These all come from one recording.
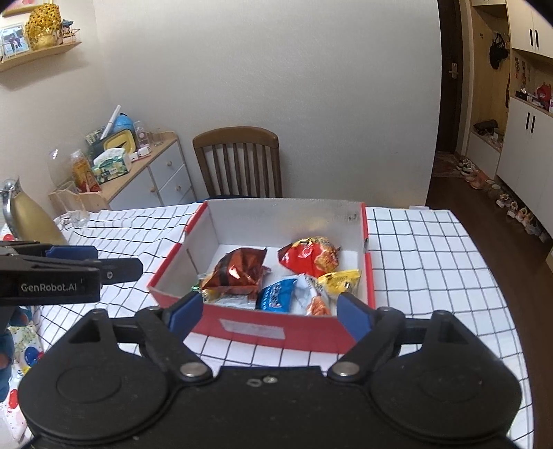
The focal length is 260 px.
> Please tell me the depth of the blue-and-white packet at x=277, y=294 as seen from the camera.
35.4 centimetres
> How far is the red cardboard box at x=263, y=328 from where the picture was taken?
28.9 centimetres
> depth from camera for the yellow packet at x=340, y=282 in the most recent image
34.3 centimetres
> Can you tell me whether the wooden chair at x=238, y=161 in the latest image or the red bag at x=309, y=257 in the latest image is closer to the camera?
the red bag
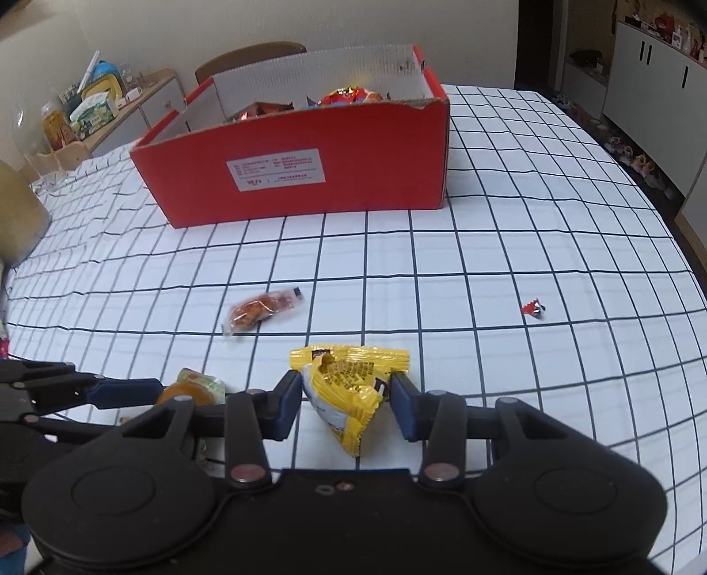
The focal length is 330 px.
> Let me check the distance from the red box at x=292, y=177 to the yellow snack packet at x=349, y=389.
19.3 centimetres
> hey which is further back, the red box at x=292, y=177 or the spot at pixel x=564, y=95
the spot at pixel x=564, y=95
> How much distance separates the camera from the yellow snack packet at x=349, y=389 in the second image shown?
13.2 centimetres
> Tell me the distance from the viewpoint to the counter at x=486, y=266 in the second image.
23.7 centimetres
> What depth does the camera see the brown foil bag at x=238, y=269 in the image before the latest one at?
35.0 centimetres
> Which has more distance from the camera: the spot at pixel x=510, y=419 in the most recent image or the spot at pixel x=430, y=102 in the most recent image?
the spot at pixel x=430, y=102 in the most recent image
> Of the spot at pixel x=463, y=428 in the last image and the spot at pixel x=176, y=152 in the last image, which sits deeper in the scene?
the spot at pixel x=176, y=152 in the last image
